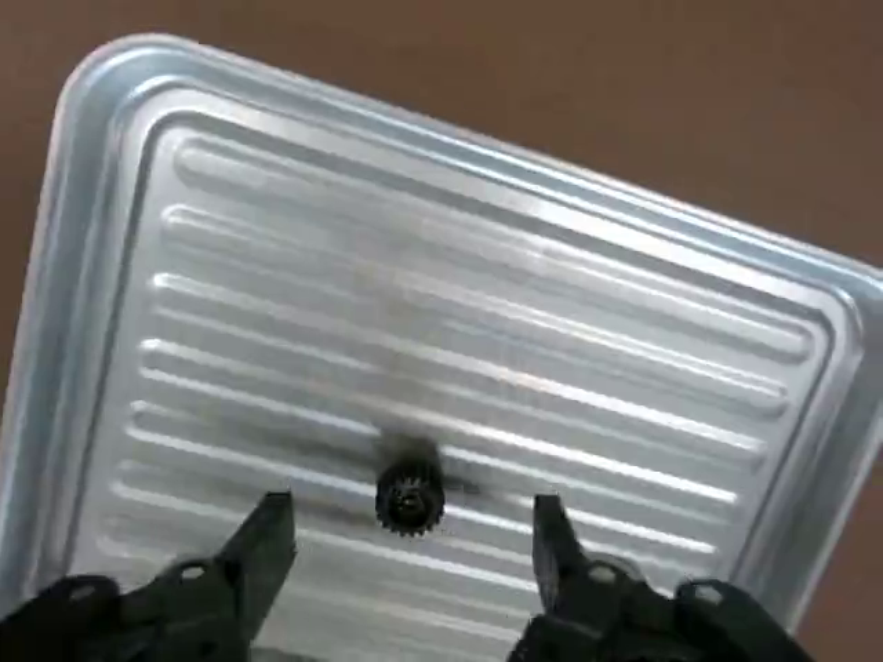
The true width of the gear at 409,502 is 2.0 centimetres.
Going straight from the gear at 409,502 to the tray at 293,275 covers 7.6 centimetres.
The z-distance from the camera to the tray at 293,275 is 15.8 centimetres.
